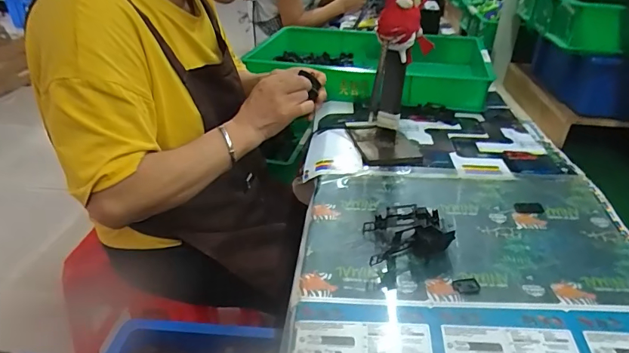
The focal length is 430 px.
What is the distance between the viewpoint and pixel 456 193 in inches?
25.07

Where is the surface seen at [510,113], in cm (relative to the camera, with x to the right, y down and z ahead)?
(43.6, -14.0, 93.3)

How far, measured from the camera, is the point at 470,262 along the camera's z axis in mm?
509

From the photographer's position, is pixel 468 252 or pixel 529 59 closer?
pixel 468 252

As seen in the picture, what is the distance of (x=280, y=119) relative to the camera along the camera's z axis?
0.636 metres

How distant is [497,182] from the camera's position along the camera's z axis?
67.0 cm

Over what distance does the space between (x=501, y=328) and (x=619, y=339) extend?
0.120 m

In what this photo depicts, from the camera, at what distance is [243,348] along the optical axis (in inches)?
23.66

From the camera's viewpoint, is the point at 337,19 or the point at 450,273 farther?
the point at 337,19

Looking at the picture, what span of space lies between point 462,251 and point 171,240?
1.564 ft

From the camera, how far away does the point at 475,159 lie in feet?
2.436

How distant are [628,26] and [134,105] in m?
0.768

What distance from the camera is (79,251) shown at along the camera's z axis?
3.127ft

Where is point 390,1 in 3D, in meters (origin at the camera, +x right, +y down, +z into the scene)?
(0.116, -0.265, 0.648)

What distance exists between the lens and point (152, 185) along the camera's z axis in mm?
555

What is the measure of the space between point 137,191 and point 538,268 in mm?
504

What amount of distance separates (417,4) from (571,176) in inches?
14.88

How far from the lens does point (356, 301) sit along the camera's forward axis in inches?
18.25

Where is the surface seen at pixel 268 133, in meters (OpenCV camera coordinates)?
(-0.068, -0.064, 0.647)

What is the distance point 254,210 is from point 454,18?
5.397 ft

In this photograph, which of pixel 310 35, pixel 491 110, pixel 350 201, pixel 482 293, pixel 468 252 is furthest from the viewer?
pixel 310 35

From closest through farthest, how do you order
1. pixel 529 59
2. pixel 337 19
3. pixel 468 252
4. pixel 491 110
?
1. pixel 468 252
2. pixel 491 110
3. pixel 529 59
4. pixel 337 19

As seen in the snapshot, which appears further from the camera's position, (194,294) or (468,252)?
(194,294)
